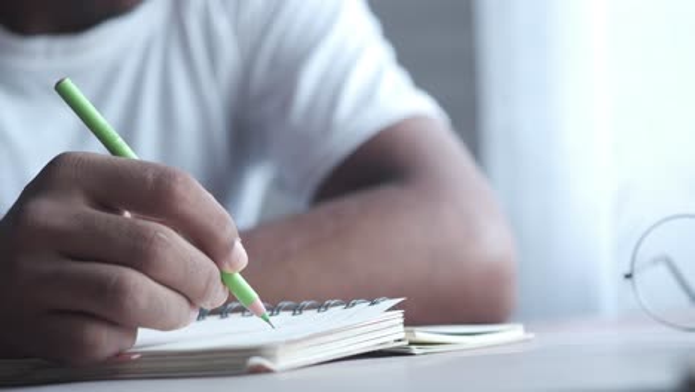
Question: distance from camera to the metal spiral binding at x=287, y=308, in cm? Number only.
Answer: 94

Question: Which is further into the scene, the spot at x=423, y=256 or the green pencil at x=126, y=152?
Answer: spot at x=423, y=256

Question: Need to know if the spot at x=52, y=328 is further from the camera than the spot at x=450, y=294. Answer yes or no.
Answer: No.

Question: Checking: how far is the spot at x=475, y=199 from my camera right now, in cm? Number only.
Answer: 127

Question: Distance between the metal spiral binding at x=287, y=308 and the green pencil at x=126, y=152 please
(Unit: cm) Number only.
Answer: 13

